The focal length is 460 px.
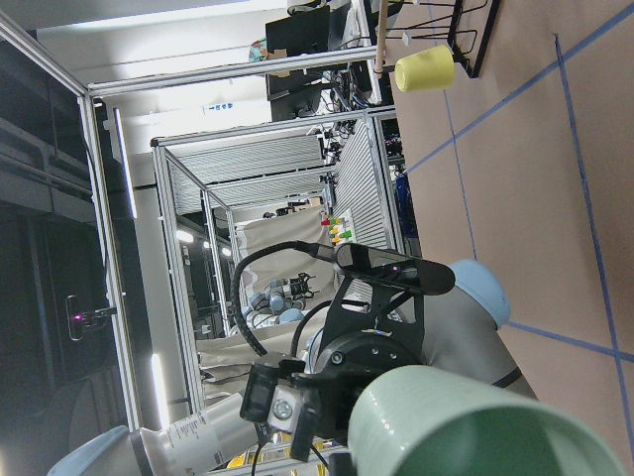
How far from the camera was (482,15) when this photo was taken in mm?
797

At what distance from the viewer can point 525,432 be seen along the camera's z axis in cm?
21.7

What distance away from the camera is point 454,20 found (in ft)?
2.938

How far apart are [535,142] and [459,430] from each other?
0.612m

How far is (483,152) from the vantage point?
2.919 ft

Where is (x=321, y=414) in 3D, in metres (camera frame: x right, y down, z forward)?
(0.002, 0.094, 0.243)

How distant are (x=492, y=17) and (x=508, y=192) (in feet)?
0.975

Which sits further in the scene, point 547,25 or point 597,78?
point 547,25

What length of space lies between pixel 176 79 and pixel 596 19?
113.5 centimetres

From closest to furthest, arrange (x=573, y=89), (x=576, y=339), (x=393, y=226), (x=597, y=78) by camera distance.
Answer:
(x=597, y=78) → (x=573, y=89) → (x=576, y=339) → (x=393, y=226)

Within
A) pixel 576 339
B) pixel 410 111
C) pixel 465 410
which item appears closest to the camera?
pixel 465 410

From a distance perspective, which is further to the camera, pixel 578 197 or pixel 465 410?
pixel 578 197

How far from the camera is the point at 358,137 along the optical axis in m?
2.292

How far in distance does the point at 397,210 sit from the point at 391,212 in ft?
0.297

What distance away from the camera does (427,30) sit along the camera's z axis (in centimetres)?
106.5

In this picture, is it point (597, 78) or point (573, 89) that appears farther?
point (573, 89)

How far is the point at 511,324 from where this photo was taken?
0.900 m

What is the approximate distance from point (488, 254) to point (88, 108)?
1.166 meters

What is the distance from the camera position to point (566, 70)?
610 millimetres

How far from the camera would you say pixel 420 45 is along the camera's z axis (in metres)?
1.133

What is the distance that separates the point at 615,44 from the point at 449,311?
375 mm

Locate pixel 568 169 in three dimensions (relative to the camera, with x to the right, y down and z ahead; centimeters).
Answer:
(35.1, -9.5, 64.4)

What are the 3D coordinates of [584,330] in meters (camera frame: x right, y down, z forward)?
(0.390, 0.138, 0.669)
